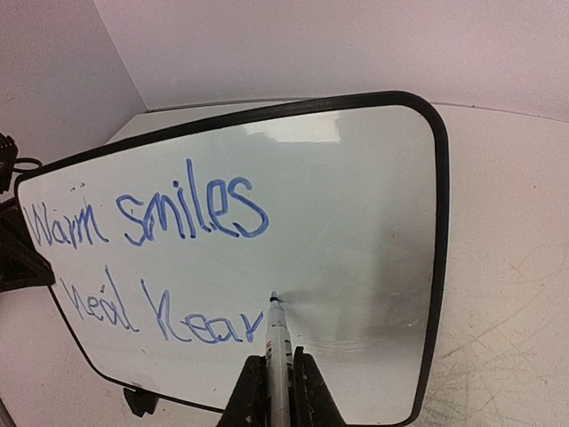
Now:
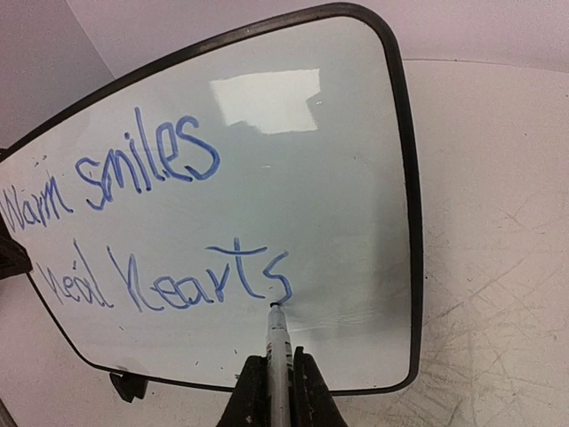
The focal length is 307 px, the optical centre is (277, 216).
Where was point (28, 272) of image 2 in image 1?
[50, 285]
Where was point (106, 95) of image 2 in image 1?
[156, 140]
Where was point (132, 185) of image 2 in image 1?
[176, 230]
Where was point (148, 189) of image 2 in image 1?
[193, 236]
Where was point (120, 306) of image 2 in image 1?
[146, 332]
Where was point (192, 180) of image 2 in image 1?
[239, 236]
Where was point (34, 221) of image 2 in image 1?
[63, 240]
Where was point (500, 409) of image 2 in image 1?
out of view
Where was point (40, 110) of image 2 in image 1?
[59, 111]
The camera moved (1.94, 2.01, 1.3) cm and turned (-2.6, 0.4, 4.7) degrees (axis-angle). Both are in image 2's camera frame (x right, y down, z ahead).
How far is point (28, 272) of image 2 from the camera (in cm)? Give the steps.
In image 1: (50, 285)
Lens distortion: too large to triangulate
Estimated depth ≈ 20.3 cm
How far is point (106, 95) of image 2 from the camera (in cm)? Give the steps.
In image 1: (156, 140)
Lens distortion: too large to triangulate
Estimated depth ≈ 12.5 cm
